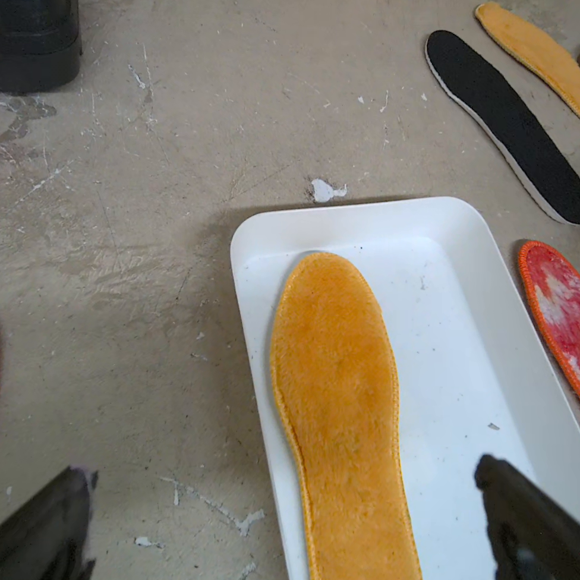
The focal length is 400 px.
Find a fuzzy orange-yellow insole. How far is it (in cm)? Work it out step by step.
Position in the image: (331, 352)
Edge pixels: (291, 448), (398, 434)
Span in pixels = √((398 − 291)² + (448 − 434)²) = 108 px
Real span ≈ 6.3 cm
Depth = focal length × real span ÷ span in pixels = 400 × 6.3 ÷ 108 = 23.3 cm
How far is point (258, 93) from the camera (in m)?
0.34
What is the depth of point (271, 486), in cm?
21.9
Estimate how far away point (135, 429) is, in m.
0.22
